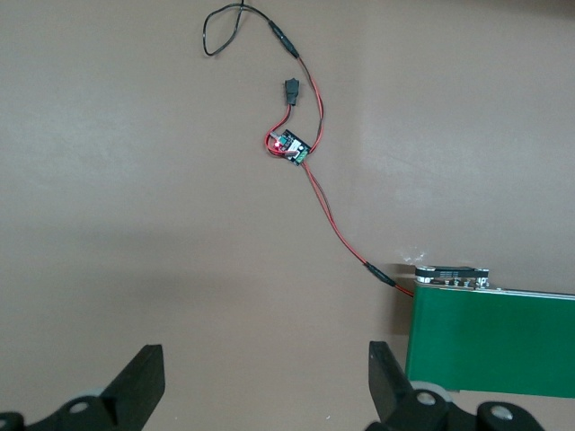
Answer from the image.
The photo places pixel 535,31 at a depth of 539 mm.
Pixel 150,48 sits 529 mm from the camera.
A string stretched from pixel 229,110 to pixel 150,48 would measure 152 mm.
